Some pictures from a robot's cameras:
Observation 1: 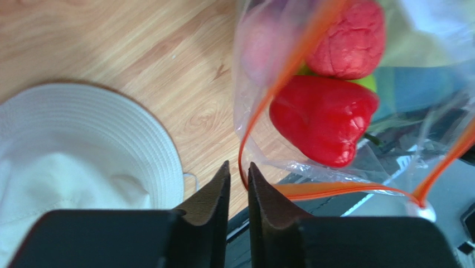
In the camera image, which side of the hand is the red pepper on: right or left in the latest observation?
right
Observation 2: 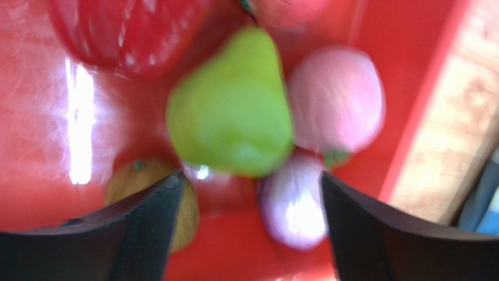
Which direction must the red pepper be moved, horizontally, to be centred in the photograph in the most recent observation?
right
